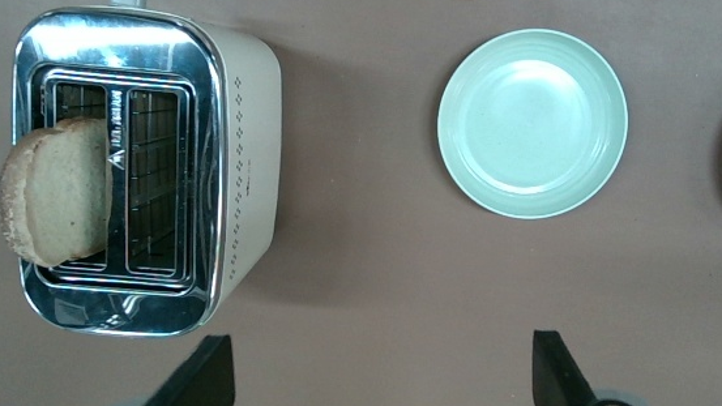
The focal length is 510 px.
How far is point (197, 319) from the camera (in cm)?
38.9
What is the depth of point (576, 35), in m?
0.537
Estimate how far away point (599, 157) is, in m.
0.540
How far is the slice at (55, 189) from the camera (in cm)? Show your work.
Physical size ≈ 9.6 cm
Endpoints: (55, 127), (55, 264)
Size in the image = 264 - 127 = 137 px
Distance from the camera = focal length × physical size / size in the image = 510 × 9.6 / 137 = 35.7 cm
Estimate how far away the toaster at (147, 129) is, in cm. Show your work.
Physical size ≈ 24.5 cm
Endpoints: (147, 9), (147, 334)
Size in the image = 334 - 9 = 325 px
Distance from the camera = focal length × physical size / size in the image = 510 × 24.5 / 325 = 38.4 cm
